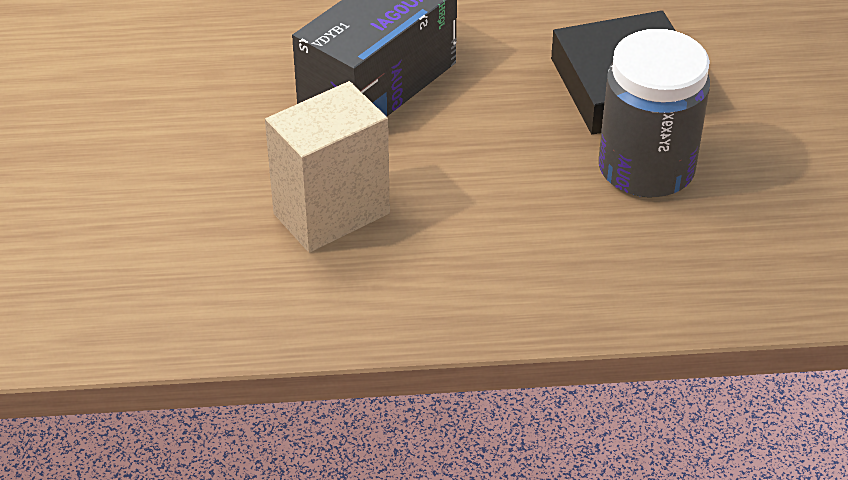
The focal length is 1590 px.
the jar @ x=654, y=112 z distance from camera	110 centimeters
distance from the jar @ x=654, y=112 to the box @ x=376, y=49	21 centimeters
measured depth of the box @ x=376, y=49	117 centimeters
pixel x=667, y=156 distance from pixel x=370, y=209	21 centimeters
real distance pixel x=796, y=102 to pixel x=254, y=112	42 centimeters
